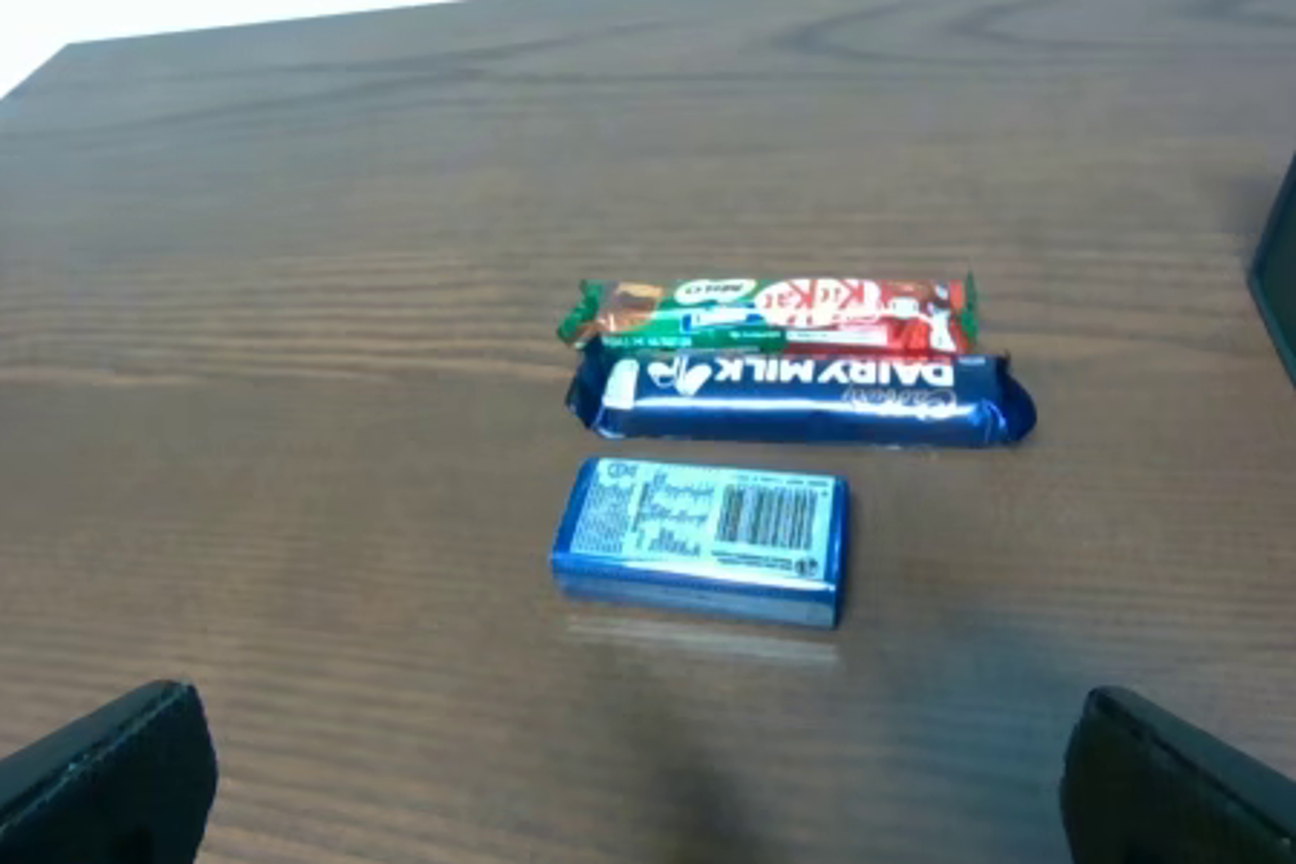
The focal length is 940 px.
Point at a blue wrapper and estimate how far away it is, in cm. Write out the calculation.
Location: (689, 537)
Edges: (560, 525), (841, 553)
Size in pixels = sqrt((841 - 560)^2 + (553 - 525)^2) = 282 px
Physical size: about 7.6 cm
Distance from the camera = focal length * physical size / size in pixels = 940 * 7.6 / 282 = 25.3 cm
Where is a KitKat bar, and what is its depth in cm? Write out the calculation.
Location: (816, 315)
Edges: (568, 316), (974, 316)
Size in pixels = 974 - 568 = 406 px
Physical size: about 13.7 cm
Distance from the camera = focal length * physical size / size in pixels = 940 * 13.7 / 406 = 31.7 cm
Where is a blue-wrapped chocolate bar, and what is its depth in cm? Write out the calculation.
Location: (727, 396)
Edges: (571, 389), (1032, 403)
Size in pixels = sqrt((1032 - 571)^2 + (403 - 389)^2) = 461 px
Physical size: about 14.1 cm
Distance from the camera = focal length * physical size / size in pixels = 940 * 14.1 / 461 = 28.8 cm
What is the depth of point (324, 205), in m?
0.443
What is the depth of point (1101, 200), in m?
0.358
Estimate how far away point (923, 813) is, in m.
0.214
